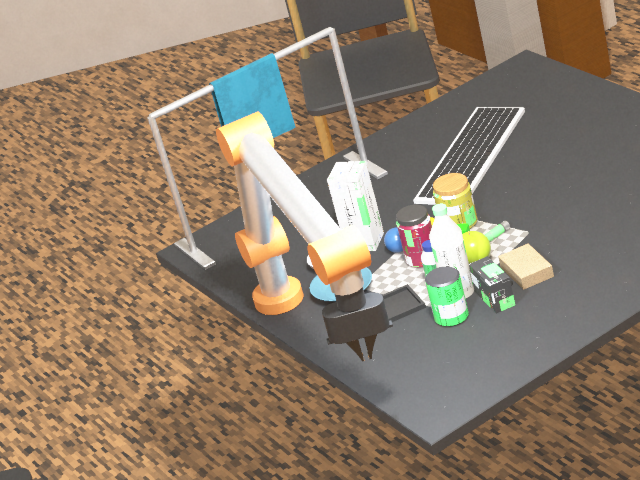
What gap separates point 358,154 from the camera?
4.383 meters

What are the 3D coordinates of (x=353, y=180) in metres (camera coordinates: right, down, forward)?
(0.075, -0.133, 3.910)

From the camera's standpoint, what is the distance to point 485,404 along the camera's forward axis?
3440mm

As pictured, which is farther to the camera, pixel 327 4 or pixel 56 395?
pixel 327 4

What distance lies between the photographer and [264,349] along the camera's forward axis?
5.345 m

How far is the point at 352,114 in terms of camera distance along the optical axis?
425.7 centimetres

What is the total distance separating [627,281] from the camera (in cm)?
367.8

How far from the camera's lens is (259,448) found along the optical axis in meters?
4.938

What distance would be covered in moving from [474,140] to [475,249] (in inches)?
21.83

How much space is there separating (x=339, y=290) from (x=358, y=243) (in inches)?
4.03

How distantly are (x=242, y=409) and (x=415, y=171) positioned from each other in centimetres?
116.9

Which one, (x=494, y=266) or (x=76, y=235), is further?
(x=76, y=235)

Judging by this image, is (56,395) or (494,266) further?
(56,395)

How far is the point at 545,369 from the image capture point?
137.41 inches

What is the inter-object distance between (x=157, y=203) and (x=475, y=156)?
226.3cm

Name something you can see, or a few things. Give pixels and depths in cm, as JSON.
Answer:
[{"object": "tray", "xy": [402, 302], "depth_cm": 380.0}, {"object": "box", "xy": [526, 266], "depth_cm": 375.7}]

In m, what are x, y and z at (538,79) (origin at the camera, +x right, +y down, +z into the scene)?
(0.567, -0.416, 4.521)

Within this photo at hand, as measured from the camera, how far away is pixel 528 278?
12.242ft
